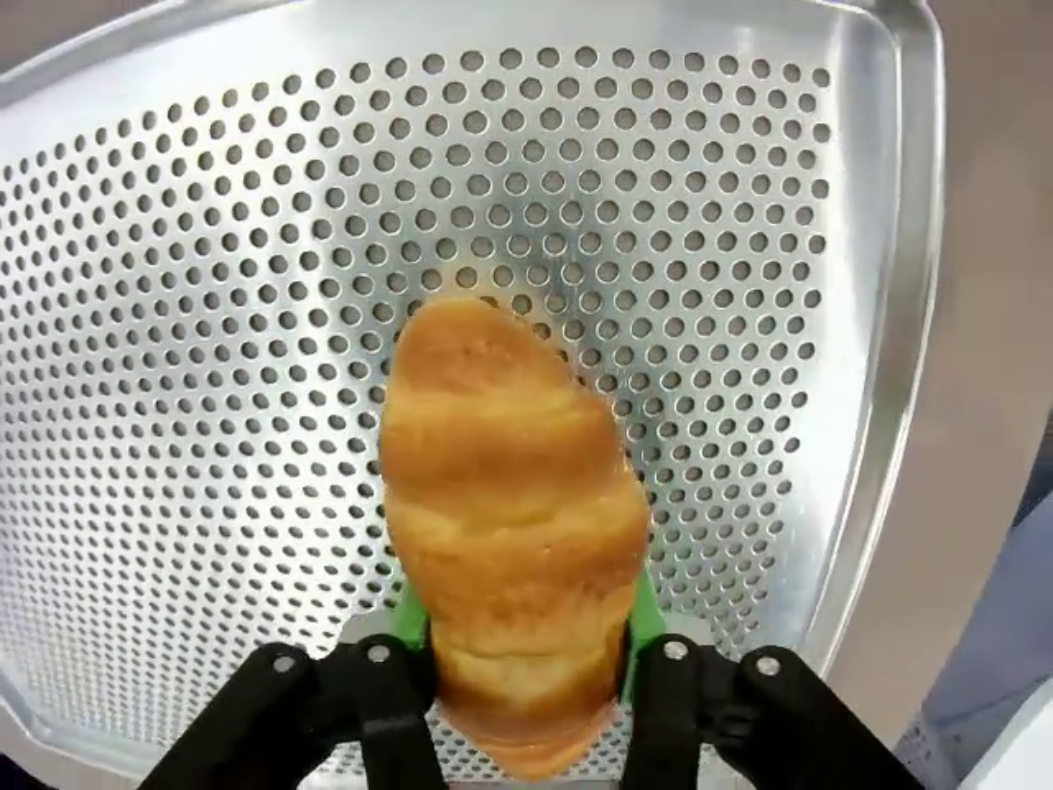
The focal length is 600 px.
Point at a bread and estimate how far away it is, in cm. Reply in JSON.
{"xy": [514, 494], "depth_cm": 10.1}
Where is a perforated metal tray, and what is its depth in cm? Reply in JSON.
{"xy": [693, 185], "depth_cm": 12.7}
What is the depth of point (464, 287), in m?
0.135
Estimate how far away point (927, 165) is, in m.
0.114
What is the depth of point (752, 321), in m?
0.140
